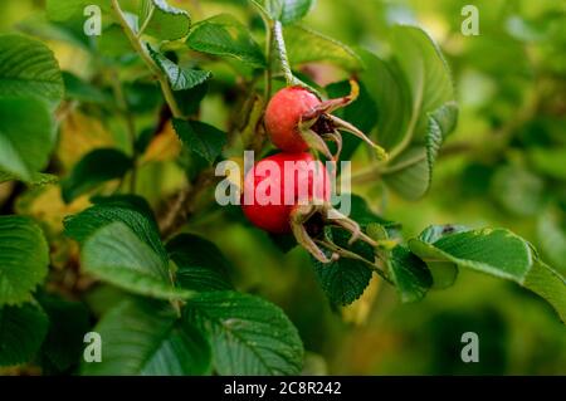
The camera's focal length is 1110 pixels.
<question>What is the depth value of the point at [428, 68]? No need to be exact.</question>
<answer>The point at [428, 68] sits about 15 inches away.</answer>
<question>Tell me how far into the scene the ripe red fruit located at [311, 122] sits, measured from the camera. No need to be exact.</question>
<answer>12 inches or so.</answer>
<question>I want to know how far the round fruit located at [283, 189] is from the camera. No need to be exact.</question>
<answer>Roughly 12 inches from the viewpoint.</answer>
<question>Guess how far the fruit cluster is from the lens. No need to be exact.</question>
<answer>I'd estimate 12 inches.</answer>
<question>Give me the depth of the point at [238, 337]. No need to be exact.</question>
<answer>The depth is 11 inches.</answer>
